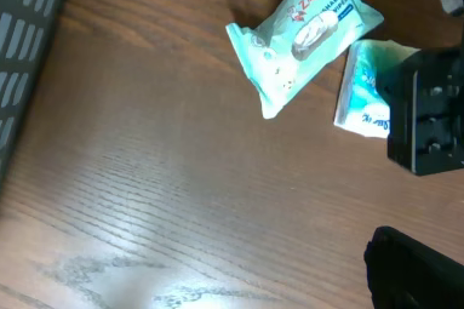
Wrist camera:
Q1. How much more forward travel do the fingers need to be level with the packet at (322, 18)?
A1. The forward offset of the packet at (322, 18) from the gripper's fingertips along the approach axis is 22.8cm.

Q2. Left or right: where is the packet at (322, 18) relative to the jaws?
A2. From the hand's current position, the packet at (322, 18) is to the right.

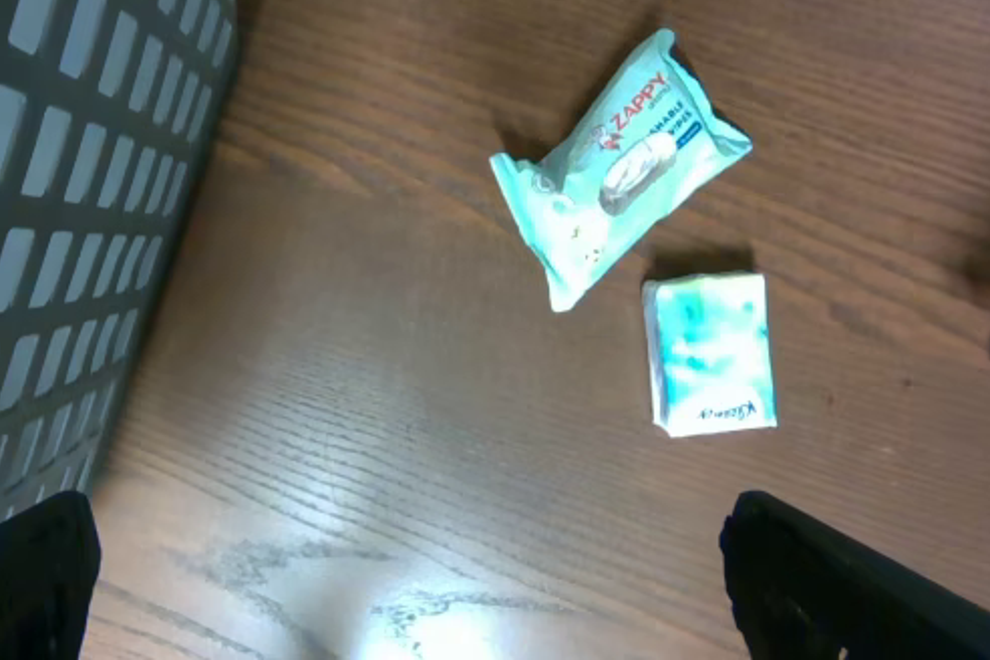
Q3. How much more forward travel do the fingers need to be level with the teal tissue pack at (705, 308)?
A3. The forward offset of the teal tissue pack at (705, 308) from the gripper's fingertips along the approach axis is 20.4cm.

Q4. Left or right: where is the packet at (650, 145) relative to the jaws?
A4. From the hand's current position, the packet at (650, 145) is to the right.

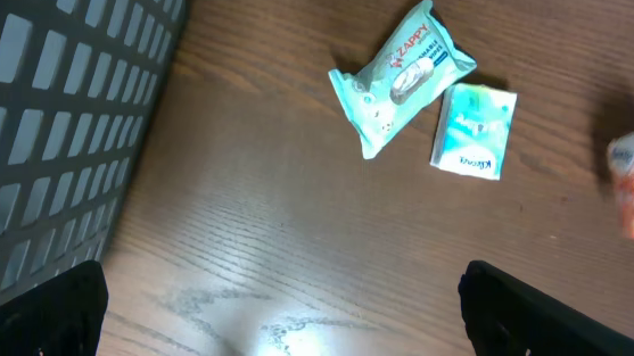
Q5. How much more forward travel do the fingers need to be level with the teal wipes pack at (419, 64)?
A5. The forward offset of the teal wipes pack at (419, 64) from the gripper's fingertips along the approach axis is 22.7cm.

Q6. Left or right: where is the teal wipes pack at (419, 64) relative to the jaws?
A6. From the hand's current position, the teal wipes pack at (419, 64) is to the right.

